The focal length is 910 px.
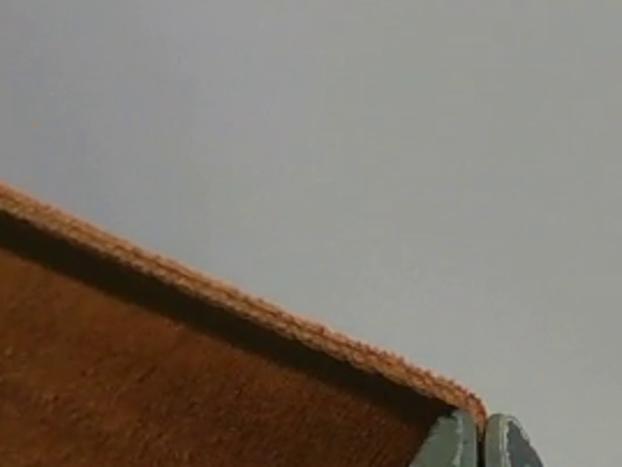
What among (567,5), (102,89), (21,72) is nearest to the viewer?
(567,5)

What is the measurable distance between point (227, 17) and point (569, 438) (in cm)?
43.9

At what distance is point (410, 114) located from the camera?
705 millimetres

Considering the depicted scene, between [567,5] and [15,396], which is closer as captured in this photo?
[15,396]

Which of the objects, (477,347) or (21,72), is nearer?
(477,347)

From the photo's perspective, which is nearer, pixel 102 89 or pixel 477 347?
pixel 477 347

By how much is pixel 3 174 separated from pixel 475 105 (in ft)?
1.794

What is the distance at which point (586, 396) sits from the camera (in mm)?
681

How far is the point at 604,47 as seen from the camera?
60.4 centimetres

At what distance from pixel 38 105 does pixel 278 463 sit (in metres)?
0.825

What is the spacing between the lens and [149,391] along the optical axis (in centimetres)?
19.6

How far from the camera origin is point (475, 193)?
69.1 cm

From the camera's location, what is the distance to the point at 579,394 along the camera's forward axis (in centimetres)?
68.4

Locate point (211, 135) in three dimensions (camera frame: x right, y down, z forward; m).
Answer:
(-0.081, -0.083, 0.829)

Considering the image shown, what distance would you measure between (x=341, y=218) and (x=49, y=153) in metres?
0.337

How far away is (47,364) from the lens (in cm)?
21.1

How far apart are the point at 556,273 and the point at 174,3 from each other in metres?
0.391

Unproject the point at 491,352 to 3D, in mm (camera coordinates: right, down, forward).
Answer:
(145, 96, 722)

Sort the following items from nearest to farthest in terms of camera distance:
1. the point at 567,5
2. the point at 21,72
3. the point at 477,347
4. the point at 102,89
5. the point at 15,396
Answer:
the point at 15,396, the point at 567,5, the point at 477,347, the point at 102,89, the point at 21,72

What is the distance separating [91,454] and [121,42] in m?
0.699

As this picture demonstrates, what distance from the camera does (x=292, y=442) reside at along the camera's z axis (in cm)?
17.6

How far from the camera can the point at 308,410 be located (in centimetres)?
17.5

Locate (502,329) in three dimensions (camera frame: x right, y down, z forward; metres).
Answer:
(0.152, 0.076, 0.710)
